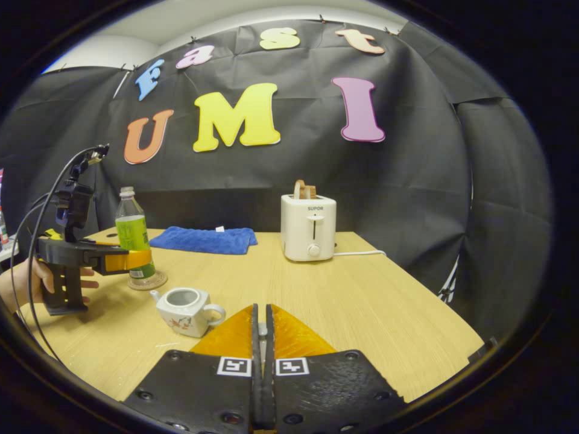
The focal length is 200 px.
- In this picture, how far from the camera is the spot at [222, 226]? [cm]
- It's 79.0 centimetres away.
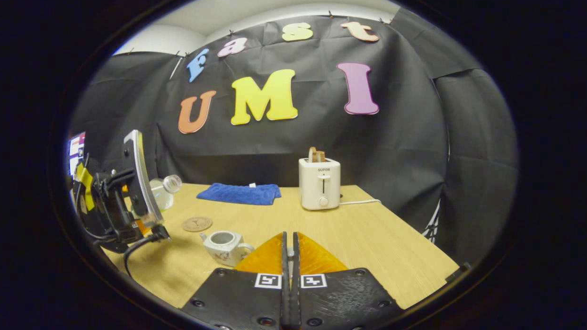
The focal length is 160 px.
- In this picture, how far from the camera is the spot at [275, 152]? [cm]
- It's 76.2 centimetres away.
